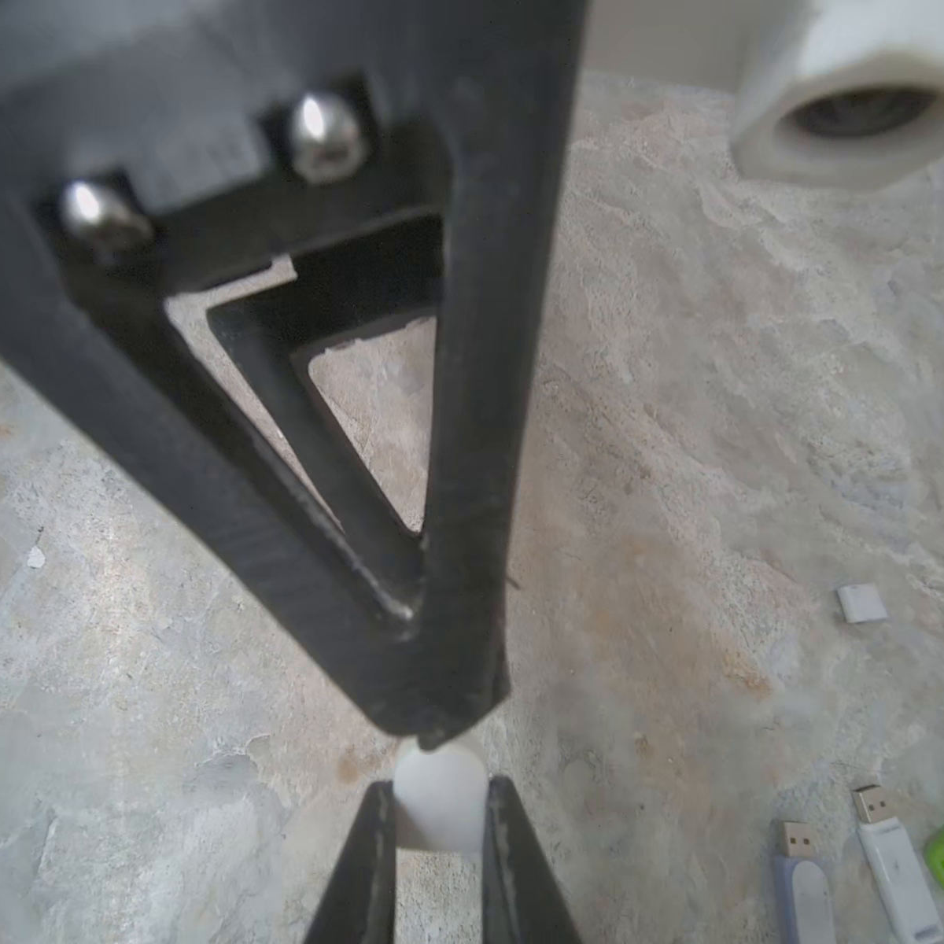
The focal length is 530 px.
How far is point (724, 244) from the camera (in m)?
0.335
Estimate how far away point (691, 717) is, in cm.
23.5
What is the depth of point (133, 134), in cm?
4.4
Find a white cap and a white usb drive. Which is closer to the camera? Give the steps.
White cap: pixel (863, 602), depth ≈ 25.9 cm
White usb drive: pixel (433, 817), depth ≈ 8.6 cm
Depths: 8.6 < 25.9
Closer to the camera: white usb drive
